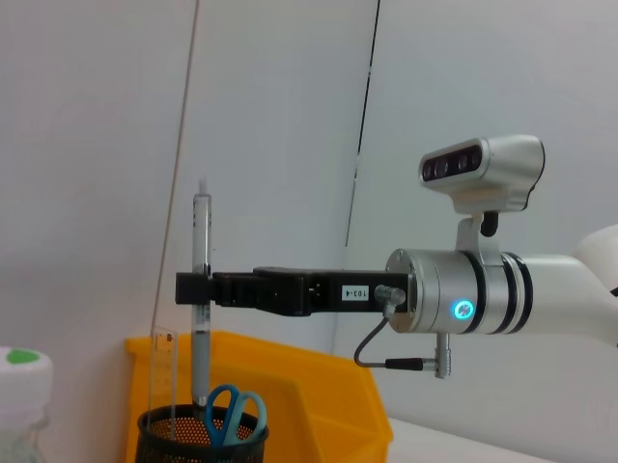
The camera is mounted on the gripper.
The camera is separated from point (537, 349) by 77 centimetres.
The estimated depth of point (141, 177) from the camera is 53 centimetres.
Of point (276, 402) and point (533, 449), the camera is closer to point (276, 402).
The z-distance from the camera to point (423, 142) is 86 centimetres.
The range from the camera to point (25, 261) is 44 centimetres.
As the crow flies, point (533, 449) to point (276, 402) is 46 centimetres.
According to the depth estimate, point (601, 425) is 73 centimetres from the camera.
